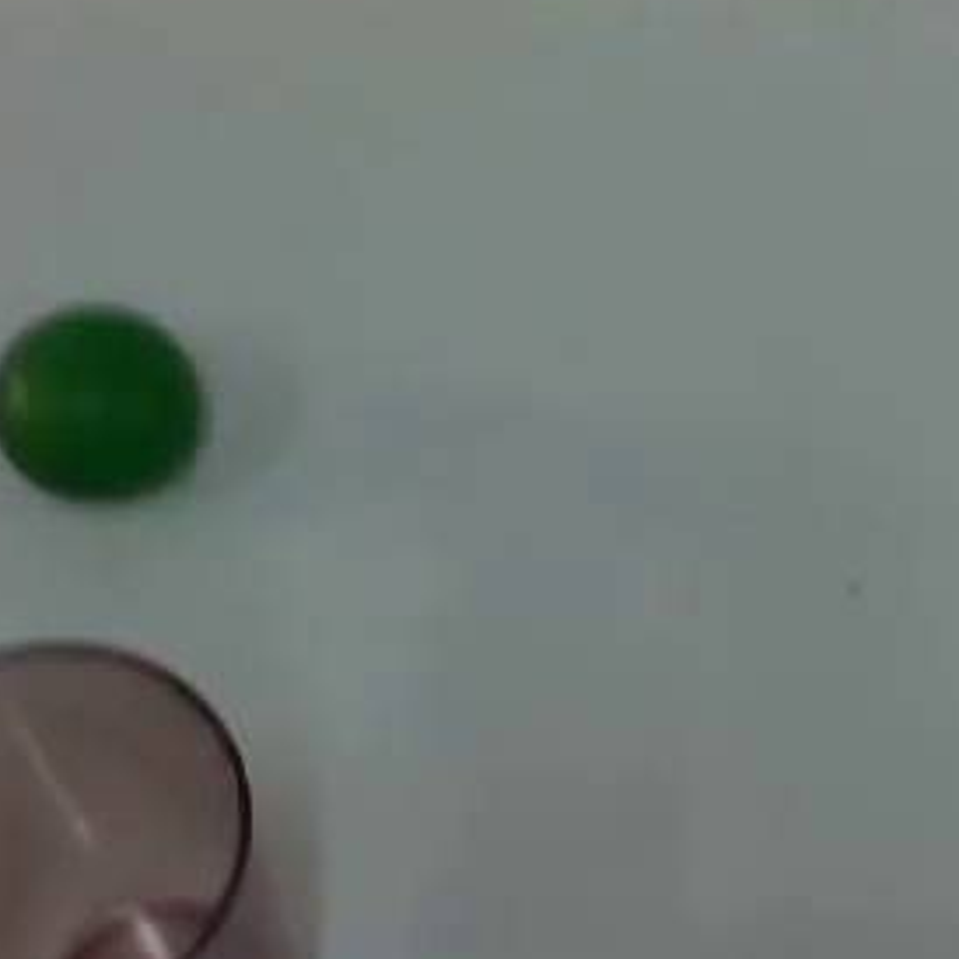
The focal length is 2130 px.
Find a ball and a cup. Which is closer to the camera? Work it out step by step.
Ball: pixel (92, 404), depth: about 45.7 cm
Cup: pixel (36, 880), depth: about 40.8 cm
Compare the depths: 40.8 < 45.7
Closer: cup
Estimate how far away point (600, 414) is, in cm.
49.3
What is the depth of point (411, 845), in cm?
44.1
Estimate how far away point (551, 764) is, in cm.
44.9
